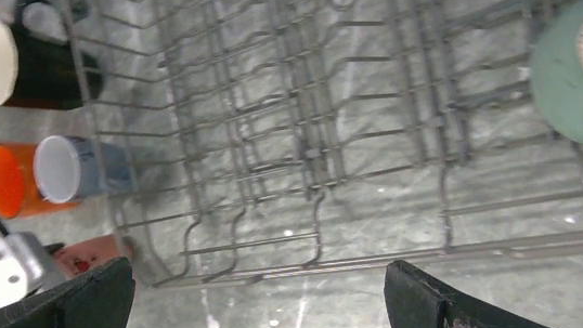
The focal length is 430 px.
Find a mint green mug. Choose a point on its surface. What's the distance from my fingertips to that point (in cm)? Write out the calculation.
Where the fingertips would meet: pixel (265, 264), depth ≈ 14.9 cm
Mint green mug: pixel (573, 52), depth ≈ 22.5 cm
Ahead = object depth - fingertip depth = 22.5 - 14.9 = 7.6 cm
Right of the fingertips ≈ 16.3 cm
Down from the fingertips ≈ -10.5 cm
Total distance = √(ahead² + right² + down²) = √(7.6² + 16.3² + (-10.5)²) = 20.8 cm
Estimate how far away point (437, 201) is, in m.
0.337
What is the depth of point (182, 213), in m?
0.469
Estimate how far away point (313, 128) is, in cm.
38.0
